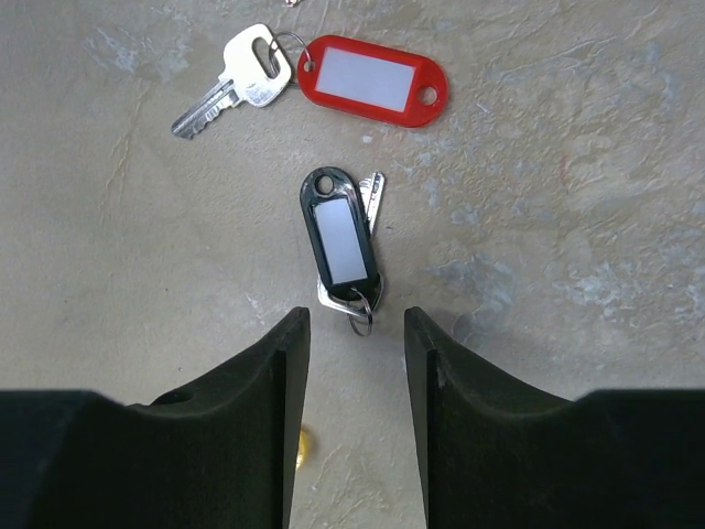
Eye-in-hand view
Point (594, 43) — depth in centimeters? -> Estimated at 12.3 centimetres.
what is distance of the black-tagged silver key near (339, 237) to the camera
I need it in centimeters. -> Around 15.5 centimetres.
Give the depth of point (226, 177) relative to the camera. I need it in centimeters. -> 16.4 centimetres or so.
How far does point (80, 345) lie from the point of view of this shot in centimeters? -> Somewhere near 20.6 centimetres.
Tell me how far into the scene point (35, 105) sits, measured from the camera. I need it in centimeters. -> The camera is 17.6 centimetres from point (35, 105).
